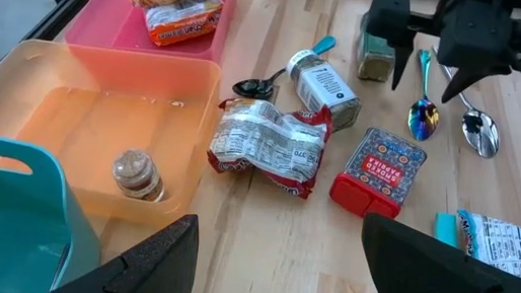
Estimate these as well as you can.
1. Is the claim 'the red-ended box at column 371, row 187 is not on the right side of the photo' correct?
no
2. Mirror this picture across its vertical midline: is the orange bin at column 89, row 101 now left or right of centre?
right
3. Suppose the lens faces north horizontally: is the orange bin at column 89, row 101 more to the west or east of the image centre?
west
